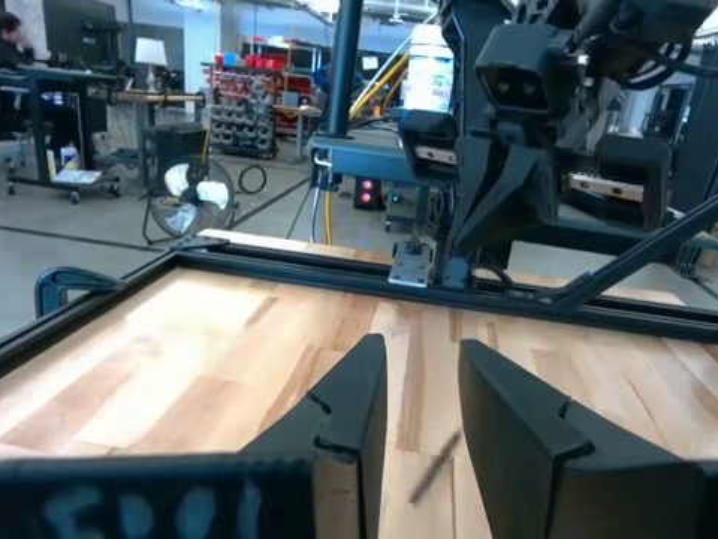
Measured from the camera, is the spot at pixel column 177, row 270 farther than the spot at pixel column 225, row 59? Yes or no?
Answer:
No
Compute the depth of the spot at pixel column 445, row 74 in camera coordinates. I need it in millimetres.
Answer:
818mm from the camera.
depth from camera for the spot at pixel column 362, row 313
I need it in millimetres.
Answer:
Maybe 563mm.
